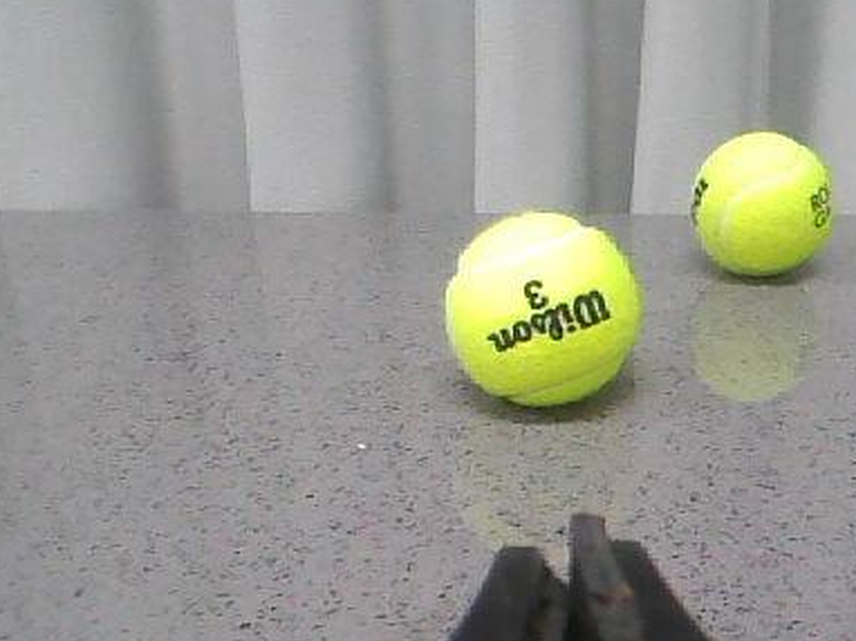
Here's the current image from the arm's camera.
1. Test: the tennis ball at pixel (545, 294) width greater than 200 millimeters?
no
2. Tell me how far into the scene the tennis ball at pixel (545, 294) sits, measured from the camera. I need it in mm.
375
